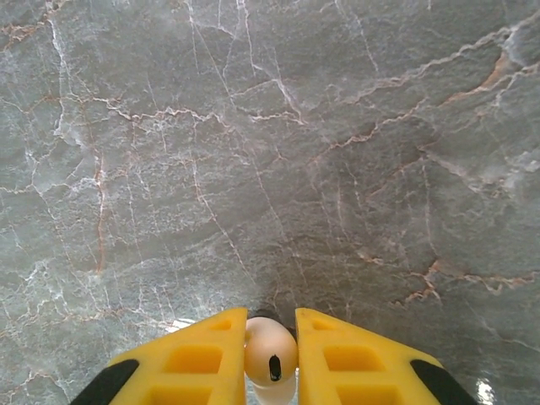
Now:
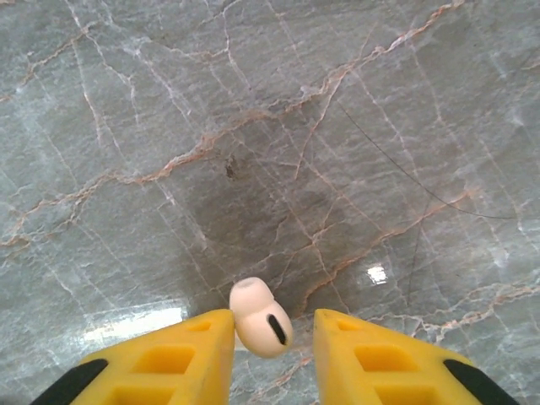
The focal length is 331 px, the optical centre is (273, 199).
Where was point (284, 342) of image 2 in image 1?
moved
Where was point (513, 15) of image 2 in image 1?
out of view
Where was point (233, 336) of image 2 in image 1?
moved
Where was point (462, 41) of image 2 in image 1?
out of view
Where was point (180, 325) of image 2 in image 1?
on the gripper
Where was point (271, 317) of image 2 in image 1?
moved
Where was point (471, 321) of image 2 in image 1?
out of view
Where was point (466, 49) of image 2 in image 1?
out of view
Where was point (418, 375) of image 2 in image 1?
on the gripper
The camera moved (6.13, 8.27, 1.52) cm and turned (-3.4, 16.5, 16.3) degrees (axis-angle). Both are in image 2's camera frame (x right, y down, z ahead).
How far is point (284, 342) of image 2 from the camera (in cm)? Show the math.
Match in image 1: it moved, so can't triangulate
Depth ≈ 9.3 cm
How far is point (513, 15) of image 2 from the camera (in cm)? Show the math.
Match in image 1: out of view, so can't triangulate
Depth ≈ 8.7 cm
